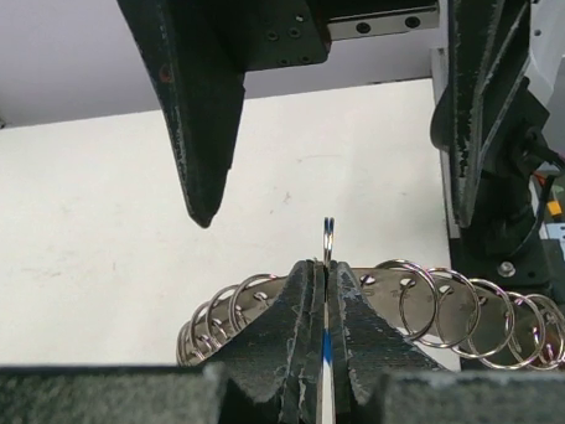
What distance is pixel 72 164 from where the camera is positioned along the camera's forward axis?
0.716 m

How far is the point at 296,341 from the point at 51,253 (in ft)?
1.880

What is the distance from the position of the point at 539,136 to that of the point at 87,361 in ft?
1.404

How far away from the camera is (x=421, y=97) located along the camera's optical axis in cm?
64.9

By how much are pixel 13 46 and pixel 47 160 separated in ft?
0.615

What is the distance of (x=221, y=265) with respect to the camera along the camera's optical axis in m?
0.534

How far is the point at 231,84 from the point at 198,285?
0.338m

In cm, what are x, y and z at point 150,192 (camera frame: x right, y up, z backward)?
(-15.1, 2.2, -63.8)

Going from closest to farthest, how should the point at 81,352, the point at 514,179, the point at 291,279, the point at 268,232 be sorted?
1. the point at 291,279
2. the point at 514,179
3. the point at 81,352
4. the point at 268,232

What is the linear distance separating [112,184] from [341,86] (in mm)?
328

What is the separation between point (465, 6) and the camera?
0.463 feet

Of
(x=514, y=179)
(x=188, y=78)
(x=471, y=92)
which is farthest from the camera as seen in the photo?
(x=514, y=179)

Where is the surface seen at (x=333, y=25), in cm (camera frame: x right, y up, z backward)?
(2.0, 7.3, -20.8)

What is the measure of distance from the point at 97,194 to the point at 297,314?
23.66 inches

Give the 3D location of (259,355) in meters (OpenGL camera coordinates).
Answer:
(-0.003, -0.022, -0.083)

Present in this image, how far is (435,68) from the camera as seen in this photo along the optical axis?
683 millimetres

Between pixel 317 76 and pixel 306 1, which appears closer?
pixel 306 1

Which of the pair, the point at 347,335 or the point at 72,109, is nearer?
the point at 347,335

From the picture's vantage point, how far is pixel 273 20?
0.200 m

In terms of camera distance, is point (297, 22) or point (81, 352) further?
point (81, 352)

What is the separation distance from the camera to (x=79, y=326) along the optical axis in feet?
1.714

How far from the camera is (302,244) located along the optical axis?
52.8 centimetres

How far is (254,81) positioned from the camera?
768mm
